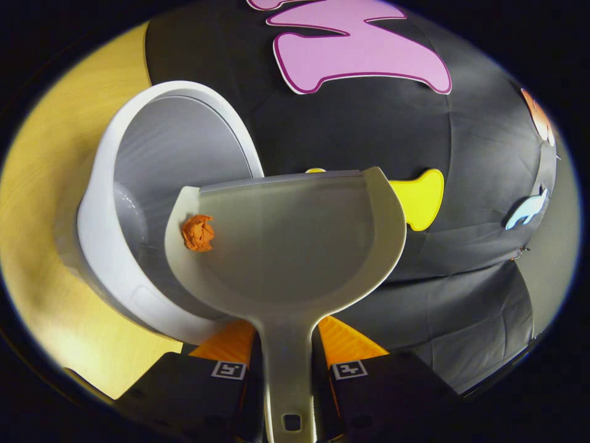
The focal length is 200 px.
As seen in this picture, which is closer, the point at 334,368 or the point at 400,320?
the point at 334,368

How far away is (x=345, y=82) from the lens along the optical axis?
0.219 m

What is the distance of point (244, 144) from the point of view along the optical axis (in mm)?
224

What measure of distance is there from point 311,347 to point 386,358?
1.67 inches

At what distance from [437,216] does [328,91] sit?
0.359 m

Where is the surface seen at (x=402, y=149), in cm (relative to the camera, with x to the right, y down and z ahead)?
(18.3, -14.0, 27.9)

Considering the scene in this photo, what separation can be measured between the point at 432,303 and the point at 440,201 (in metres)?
0.422

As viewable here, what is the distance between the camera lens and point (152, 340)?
0.660 ft

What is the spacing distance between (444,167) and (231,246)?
388mm

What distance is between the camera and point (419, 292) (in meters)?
0.515

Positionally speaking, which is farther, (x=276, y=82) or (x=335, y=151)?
(x=335, y=151)

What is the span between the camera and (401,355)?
0.061m

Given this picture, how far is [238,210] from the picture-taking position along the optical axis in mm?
184

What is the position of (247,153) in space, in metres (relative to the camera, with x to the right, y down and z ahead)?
(-0.059, -0.099, 0.233)

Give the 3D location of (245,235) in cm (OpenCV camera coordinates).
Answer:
(-4.5, 1.4, 17.5)

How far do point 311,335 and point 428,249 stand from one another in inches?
18.76

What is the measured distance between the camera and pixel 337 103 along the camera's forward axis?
0.249 metres

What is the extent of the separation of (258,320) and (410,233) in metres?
0.415

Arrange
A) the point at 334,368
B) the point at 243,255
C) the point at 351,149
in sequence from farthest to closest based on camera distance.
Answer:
the point at 351,149
the point at 243,255
the point at 334,368

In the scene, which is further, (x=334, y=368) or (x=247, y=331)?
(x=247, y=331)

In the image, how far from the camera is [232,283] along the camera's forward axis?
0.158 meters

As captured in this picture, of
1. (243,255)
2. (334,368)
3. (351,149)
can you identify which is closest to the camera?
(334,368)

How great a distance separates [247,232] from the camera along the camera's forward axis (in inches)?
6.94
